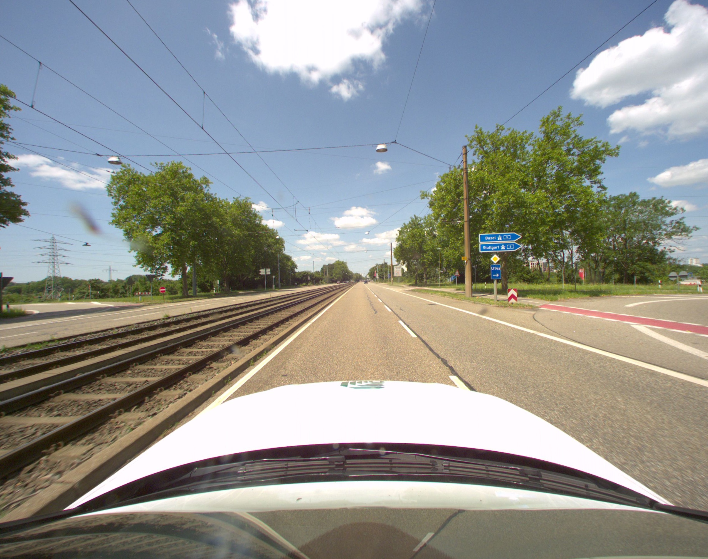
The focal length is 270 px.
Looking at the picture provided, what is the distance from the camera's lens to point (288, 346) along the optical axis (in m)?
6.30

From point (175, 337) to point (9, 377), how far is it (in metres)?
3.05

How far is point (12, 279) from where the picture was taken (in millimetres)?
22018

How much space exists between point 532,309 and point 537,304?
306 cm

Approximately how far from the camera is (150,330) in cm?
984

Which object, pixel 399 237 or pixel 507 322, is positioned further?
pixel 399 237

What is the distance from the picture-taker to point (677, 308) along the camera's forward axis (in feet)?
41.5

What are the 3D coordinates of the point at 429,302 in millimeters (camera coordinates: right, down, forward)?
(5076, 1521, 18136)

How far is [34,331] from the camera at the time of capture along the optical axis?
10.6 m

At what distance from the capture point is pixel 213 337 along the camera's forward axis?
27.2 feet

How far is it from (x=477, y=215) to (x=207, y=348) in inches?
858

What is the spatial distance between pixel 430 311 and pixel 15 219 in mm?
28024

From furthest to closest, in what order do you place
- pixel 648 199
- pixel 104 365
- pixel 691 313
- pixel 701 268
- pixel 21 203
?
pixel 701 268, pixel 648 199, pixel 21 203, pixel 691 313, pixel 104 365

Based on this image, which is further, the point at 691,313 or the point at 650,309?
the point at 650,309

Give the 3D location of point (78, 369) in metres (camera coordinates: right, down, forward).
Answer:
(-5.00, 1.61, 5.00)

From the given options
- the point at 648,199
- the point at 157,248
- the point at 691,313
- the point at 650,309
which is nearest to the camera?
the point at 691,313

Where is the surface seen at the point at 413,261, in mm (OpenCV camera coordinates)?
(14750, -4486, 66171)

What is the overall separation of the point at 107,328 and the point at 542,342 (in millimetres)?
14488

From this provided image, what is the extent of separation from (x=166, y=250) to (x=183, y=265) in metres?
5.79

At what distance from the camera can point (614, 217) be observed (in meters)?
38.5

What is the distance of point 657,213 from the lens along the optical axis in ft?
124

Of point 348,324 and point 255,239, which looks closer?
point 348,324

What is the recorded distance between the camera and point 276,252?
2730 inches
